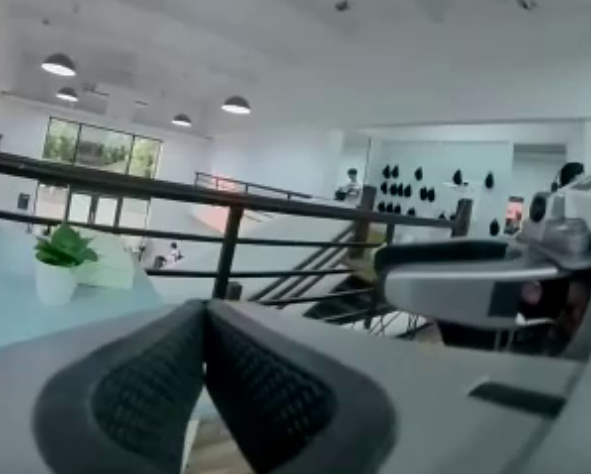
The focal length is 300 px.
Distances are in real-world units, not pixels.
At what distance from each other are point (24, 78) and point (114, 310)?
281.20 inches

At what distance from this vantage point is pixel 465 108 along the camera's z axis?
332.9 centimetres

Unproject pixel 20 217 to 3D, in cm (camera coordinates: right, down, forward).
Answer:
(-98.8, -1.1, 81.1)

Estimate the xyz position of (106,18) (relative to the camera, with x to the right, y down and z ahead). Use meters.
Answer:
(-2.921, -3.494, 3.296)

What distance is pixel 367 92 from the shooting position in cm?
419.0

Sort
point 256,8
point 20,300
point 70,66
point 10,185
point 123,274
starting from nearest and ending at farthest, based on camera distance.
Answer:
1. point 20,300
2. point 123,274
3. point 70,66
4. point 256,8
5. point 10,185

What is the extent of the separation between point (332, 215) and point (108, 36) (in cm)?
523.0

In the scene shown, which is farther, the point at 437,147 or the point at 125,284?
the point at 437,147

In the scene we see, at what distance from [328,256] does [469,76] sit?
9.177 ft

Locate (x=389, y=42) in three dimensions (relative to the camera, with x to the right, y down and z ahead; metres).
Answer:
(1.529, -2.649, 3.844)

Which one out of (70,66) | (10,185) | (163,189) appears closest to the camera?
(163,189)

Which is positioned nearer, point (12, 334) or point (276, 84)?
point (12, 334)

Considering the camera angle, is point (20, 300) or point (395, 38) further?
point (395, 38)

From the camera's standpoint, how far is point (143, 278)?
2.610 ft

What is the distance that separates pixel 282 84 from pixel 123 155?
4.09 meters

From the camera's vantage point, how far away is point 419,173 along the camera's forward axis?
5515mm

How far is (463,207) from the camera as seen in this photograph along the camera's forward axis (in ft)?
10.90

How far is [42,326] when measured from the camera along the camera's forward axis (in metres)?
0.43

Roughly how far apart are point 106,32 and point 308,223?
4.77 metres

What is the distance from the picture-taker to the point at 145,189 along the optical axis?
3.532 feet

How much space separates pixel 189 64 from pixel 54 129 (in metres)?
3.60

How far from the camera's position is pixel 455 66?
334.2 cm

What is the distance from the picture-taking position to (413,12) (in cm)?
323.9
